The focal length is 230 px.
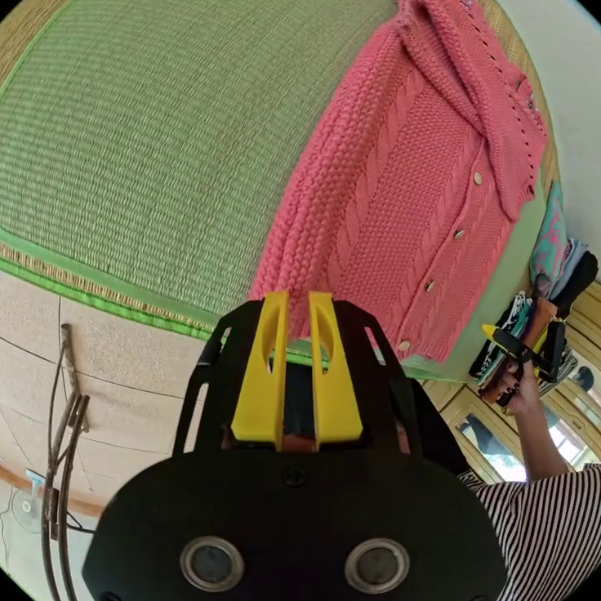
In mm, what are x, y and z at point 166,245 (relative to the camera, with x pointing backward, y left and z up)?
(-167, 110, 46)

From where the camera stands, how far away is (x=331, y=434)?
6.2cm

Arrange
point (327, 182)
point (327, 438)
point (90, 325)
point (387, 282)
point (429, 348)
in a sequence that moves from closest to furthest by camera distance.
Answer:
point (327, 438) → point (327, 182) → point (387, 282) → point (429, 348) → point (90, 325)

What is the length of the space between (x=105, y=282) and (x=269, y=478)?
0.201 m

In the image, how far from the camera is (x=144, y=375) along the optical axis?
2.399ft

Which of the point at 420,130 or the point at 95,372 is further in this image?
the point at 95,372

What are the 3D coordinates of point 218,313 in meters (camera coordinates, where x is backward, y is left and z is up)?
(-0.206, 0.076, -0.012)

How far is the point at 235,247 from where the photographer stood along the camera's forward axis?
0.626 feet

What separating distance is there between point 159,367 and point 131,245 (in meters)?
0.761

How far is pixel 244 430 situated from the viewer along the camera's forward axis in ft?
0.203

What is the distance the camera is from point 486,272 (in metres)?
0.362

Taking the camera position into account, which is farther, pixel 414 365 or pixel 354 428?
pixel 414 365

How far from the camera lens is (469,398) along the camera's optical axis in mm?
1073

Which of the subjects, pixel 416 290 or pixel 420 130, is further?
pixel 416 290

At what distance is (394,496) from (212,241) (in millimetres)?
197

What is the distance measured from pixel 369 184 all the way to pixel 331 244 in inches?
2.77

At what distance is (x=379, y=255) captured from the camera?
24.3 centimetres

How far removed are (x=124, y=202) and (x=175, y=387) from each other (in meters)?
0.870

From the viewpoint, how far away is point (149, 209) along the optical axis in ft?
0.495

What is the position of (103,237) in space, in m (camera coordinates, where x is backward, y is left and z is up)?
(-0.141, 0.160, 0.053)

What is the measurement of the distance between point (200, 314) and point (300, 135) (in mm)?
185

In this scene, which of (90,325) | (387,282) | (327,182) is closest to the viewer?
(327,182)

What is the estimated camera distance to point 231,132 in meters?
0.151
